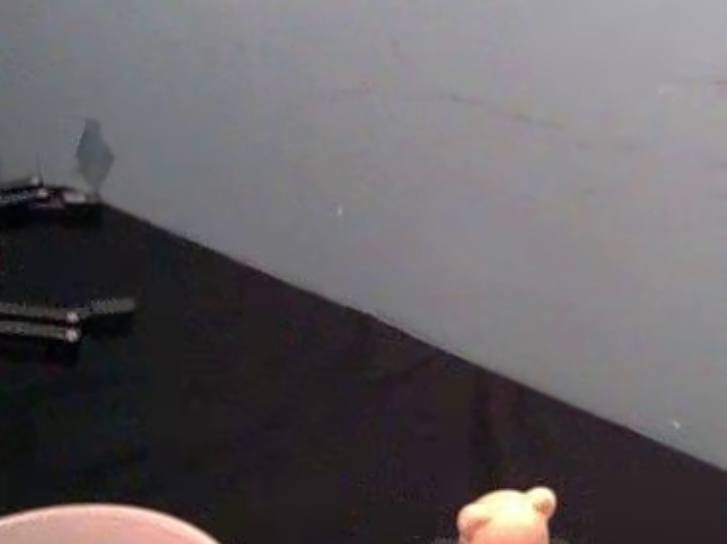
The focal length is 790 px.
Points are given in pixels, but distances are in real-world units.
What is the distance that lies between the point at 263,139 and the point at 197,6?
119mm

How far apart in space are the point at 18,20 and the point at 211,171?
1.001 feet

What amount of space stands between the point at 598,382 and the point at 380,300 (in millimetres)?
190

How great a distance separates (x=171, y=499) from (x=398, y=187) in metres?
0.269

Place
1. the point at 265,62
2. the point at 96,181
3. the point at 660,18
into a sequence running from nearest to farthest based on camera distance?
1. the point at 660,18
2. the point at 265,62
3. the point at 96,181

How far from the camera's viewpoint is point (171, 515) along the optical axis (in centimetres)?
40.3

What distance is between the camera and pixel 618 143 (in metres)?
0.447

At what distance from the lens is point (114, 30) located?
2.458ft

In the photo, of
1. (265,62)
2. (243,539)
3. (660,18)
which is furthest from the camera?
(265,62)

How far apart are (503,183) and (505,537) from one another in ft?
1.296

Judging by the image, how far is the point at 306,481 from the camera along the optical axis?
1.404 feet

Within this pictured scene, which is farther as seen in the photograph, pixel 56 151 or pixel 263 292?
pixel 56 151

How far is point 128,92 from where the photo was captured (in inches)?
30.03

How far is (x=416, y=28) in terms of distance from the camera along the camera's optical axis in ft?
1.717

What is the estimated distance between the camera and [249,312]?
0.615 metres

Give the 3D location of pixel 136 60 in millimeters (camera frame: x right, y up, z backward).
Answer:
(-201, 189, -741)

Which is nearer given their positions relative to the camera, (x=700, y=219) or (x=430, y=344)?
(x=700, y=219)

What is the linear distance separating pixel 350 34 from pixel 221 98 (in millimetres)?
157

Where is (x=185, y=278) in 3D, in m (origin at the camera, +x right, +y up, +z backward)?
(-0.145, -0.007, -0.672)

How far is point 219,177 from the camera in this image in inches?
27.88

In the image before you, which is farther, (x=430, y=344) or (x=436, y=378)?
(x=430, y=344)

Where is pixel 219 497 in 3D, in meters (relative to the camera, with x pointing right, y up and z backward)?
(-0.074, -0.119, -0.416)

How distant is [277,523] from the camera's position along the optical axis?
39.6 centimetres
